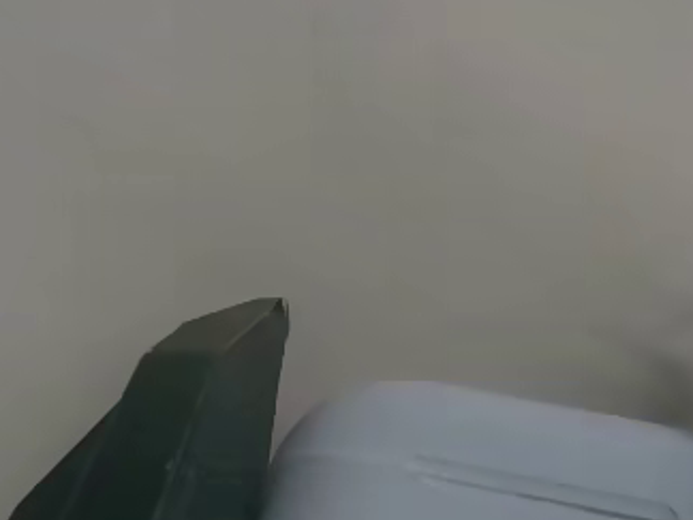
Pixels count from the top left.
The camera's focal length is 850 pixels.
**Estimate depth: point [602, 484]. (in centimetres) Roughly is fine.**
Point [602, 484] sits about 7 cm away.

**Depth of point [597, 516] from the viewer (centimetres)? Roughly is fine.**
Close to 7 cm.

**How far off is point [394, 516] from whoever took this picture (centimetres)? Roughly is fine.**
Looks like 7 cm.

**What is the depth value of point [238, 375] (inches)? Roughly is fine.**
I'd estimate 3 in.

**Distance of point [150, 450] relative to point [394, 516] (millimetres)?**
My estimate is 21 mm.

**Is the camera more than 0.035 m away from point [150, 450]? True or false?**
true

